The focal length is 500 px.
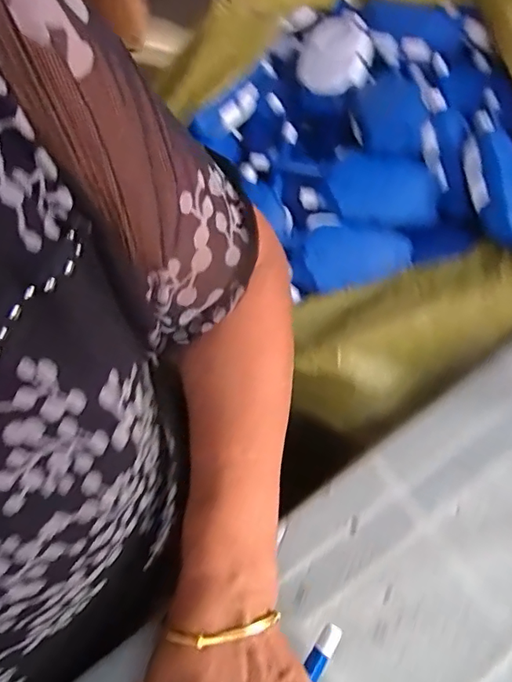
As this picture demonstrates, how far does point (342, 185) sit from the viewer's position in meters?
0.443

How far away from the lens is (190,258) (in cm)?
26.4

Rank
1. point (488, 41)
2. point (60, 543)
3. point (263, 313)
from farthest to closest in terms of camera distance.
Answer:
point (488, 41)
point (263, 313)
point (60, 543)

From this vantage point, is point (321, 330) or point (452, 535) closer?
point (452, 535)

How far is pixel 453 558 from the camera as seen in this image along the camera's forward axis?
0.325 metres

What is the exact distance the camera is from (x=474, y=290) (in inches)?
15.72

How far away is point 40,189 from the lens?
6.85 inches

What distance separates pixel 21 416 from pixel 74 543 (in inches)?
2.69

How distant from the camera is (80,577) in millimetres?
239

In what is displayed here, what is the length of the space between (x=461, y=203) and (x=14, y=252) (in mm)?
407

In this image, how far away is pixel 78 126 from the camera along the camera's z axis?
0.179 meters

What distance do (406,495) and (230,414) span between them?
14.5cm

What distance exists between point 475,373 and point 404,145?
0.706 ft

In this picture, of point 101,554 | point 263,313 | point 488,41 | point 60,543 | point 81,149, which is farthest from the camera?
point 488,41

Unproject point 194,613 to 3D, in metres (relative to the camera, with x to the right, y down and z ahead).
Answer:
(-0.031, 0.138, 0.251)

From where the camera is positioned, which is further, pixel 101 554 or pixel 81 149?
pixel 101 554

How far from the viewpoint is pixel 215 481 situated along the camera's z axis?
27.7cm

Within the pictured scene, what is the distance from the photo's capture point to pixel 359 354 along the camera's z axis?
1.311 ft

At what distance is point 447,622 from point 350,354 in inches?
7.63

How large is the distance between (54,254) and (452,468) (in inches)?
11.60

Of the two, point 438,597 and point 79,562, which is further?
point 438,597

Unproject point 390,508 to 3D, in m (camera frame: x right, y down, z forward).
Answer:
(0.092, 0.114, 0.337)

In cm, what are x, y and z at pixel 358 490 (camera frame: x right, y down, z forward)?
(7.1, 10.4, 34.3)
